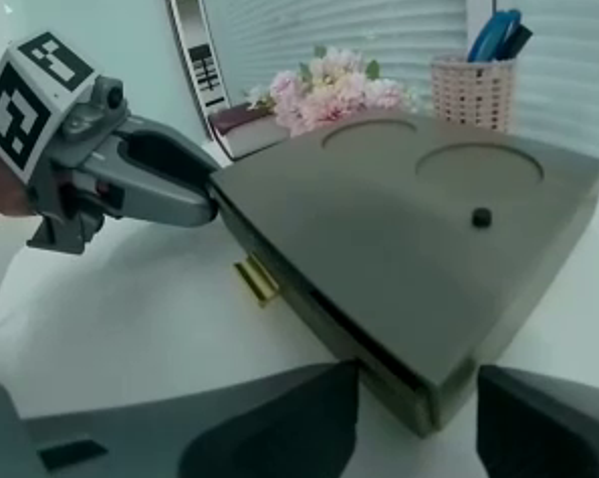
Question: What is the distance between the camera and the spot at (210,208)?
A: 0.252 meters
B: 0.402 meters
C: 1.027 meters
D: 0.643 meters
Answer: A

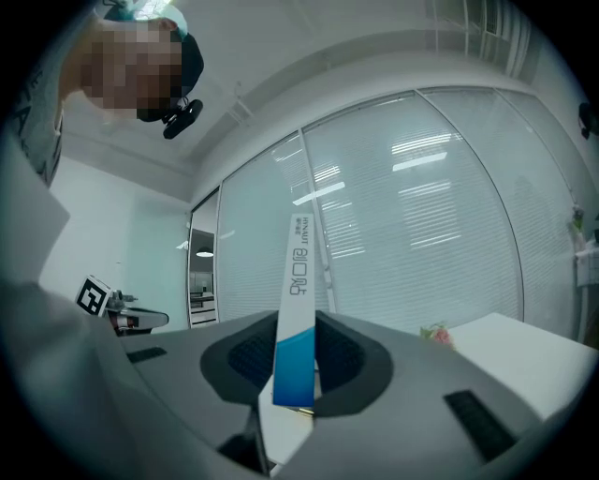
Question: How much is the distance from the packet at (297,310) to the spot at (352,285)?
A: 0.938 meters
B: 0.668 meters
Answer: B

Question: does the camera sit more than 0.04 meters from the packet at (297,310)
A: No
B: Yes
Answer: B

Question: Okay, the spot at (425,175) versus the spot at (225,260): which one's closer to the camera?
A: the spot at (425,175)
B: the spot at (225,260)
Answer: A

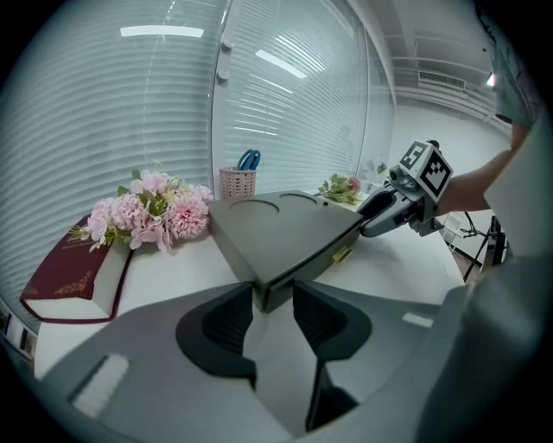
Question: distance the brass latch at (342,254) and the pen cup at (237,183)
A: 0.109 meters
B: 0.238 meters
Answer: B

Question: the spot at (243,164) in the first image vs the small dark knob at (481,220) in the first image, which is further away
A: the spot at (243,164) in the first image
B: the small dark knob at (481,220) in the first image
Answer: A

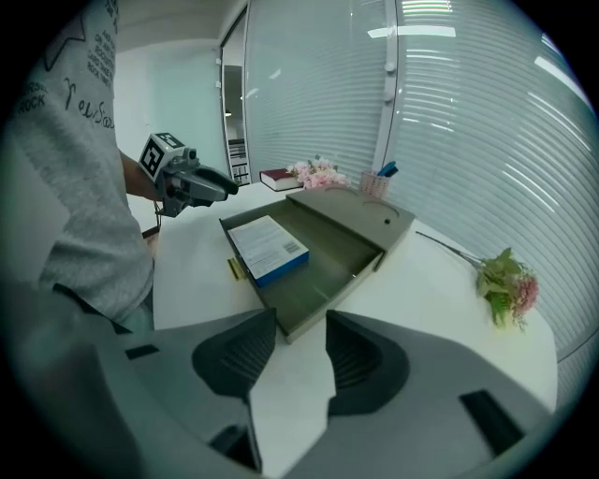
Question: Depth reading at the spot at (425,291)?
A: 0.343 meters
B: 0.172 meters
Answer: B

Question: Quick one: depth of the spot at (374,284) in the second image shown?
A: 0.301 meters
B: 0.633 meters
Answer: B

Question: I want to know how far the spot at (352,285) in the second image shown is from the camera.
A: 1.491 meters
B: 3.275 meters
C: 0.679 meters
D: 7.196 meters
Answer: C

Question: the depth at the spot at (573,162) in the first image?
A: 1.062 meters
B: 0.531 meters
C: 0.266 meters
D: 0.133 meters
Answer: D

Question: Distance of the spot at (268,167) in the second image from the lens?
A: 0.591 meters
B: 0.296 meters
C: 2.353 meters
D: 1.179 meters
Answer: D

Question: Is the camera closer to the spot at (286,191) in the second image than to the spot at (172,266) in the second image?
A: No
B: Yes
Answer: B

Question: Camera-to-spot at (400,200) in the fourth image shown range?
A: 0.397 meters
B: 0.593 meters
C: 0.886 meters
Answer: A

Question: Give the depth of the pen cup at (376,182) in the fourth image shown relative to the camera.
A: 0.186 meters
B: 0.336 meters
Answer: B

